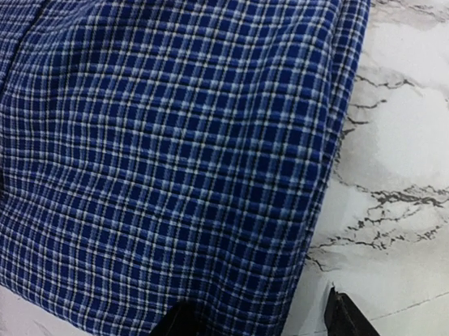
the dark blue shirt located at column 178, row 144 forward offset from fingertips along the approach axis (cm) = 3.3
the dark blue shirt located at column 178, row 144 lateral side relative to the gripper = left
